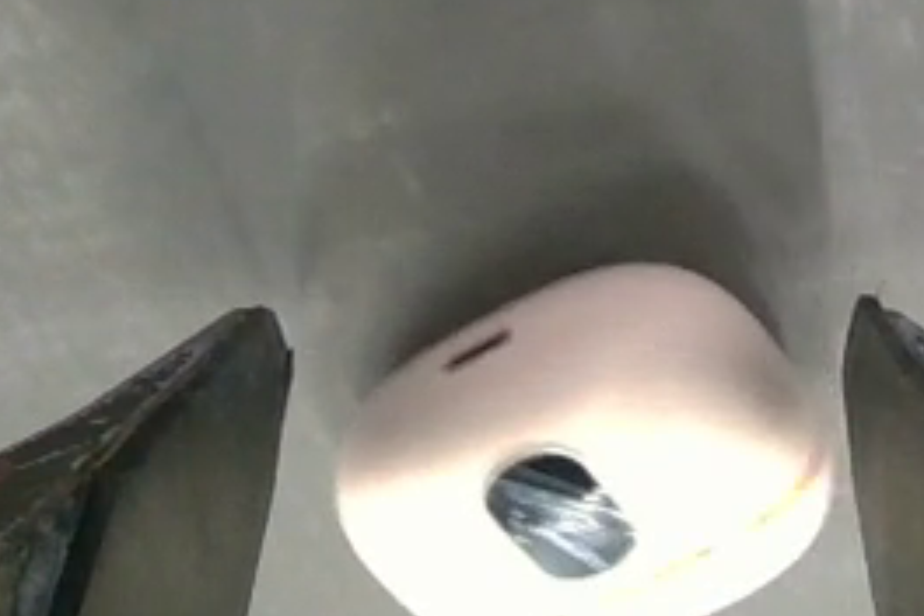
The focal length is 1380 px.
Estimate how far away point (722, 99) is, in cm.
14.8
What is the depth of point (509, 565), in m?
0.150
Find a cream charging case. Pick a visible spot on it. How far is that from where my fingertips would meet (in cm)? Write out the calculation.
Where the fingertips would meet: at (563, 338), depth: about 14.9 cm
Cream charging case: at (593, 470), depth: about 14.3 cm
Ahead = object depth - fingertip depth = 14.3 - 14.9 = -0.6 cm
Right of the fingertips: about 0.3 cm
Down from the fingertips: about 1.3 cm
Distance = sqrt(ahead^2 + right^2 + down^2) = sqrt((-0.6)^2 + 0.3^2 + 1.3^2) = 1.5 cm
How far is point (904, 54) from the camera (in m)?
0.146
